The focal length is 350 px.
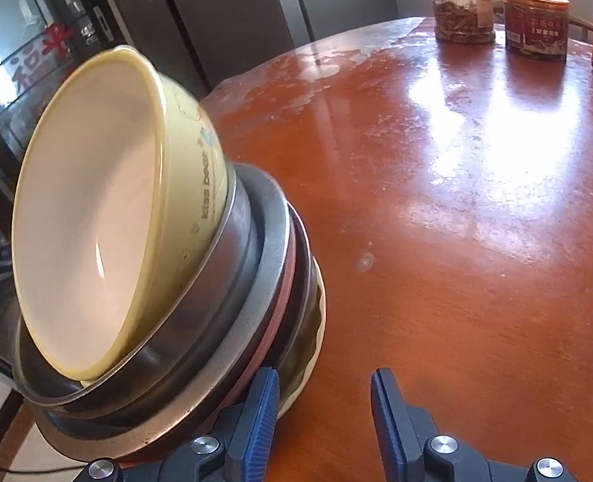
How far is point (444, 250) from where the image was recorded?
7.28 inches

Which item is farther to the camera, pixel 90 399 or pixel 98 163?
pixel 98 163

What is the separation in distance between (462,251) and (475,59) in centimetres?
34.9

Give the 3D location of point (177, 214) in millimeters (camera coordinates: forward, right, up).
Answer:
(85, -30, 7)

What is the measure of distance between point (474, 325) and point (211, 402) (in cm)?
12.4

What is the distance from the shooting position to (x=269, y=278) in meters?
0.106

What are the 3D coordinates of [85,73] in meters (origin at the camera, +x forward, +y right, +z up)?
(0.110, -0.083, 0.068)

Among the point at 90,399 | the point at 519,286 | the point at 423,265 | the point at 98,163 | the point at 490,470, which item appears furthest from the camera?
the point at 423,265

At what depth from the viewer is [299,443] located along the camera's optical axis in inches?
5.35

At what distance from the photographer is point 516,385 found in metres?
0.122

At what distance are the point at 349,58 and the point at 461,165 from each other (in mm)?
316

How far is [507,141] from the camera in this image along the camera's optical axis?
0.241 m

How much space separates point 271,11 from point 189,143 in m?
0.935

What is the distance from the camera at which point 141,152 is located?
126mm

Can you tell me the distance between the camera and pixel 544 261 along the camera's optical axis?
0.523 feet

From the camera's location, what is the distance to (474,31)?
0.416 m

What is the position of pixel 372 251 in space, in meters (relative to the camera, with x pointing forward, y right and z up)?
(0.200, 0.043, -0.006)

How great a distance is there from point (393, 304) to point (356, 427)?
0.213 ft

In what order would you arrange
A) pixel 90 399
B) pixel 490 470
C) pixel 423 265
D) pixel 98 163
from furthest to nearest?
pixel 423 265
pixel 98 163
pixel 90 399
pixel 490 470

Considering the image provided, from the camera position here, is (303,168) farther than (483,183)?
Yes

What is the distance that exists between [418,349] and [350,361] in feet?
0.106

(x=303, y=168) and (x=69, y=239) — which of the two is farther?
(x=303, y=168)

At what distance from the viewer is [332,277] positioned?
0.195 metres
